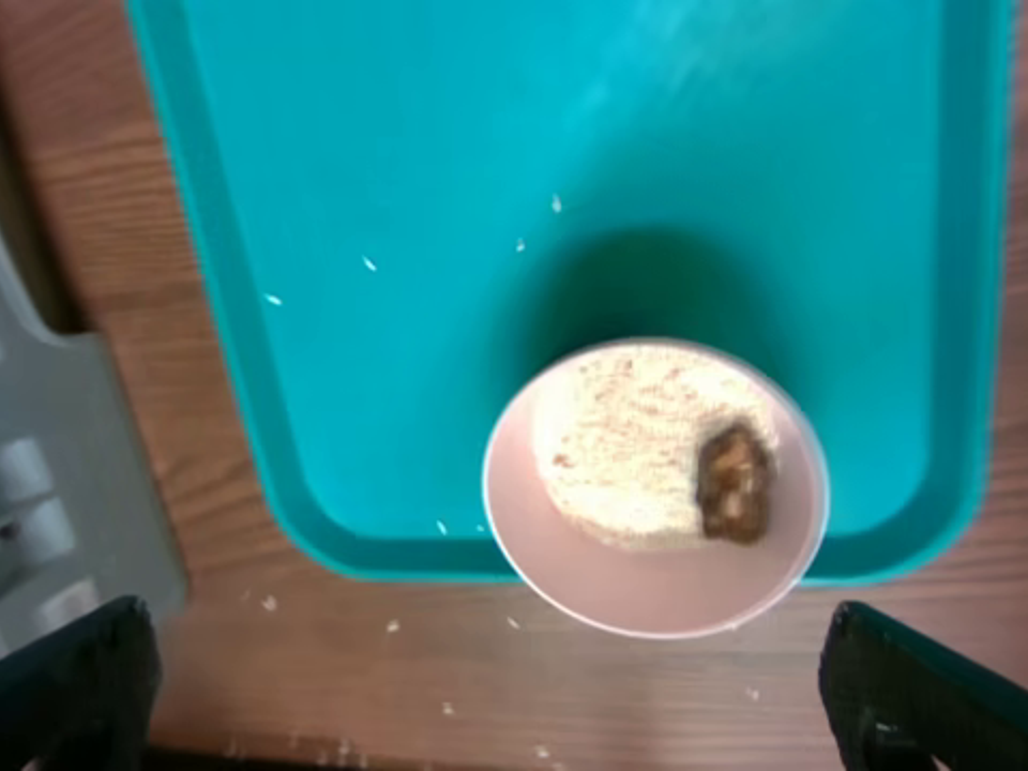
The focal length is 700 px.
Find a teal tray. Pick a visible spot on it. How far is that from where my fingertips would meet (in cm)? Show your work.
Where the fingertips would meet: pixel (485, 637), depth: about 9.5 cm
Teal tray: pixel (761, 138), depth: about 24.9 cm
Ahead = object depth - fingertip depth = 24.9 - 9.5 = 15.4 cm
Right of the fingertips: about 9.9 cm
Down from the fingertips: about -12.3 cm
Distance = sqrt(ahead^2 + right^2 + down^2) = sqrt(15.4^2 + 9.9^2 + (-12.3)^2) = 22.1 cm
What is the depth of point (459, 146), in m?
0.278
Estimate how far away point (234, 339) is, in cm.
32.2
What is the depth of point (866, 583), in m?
0.282
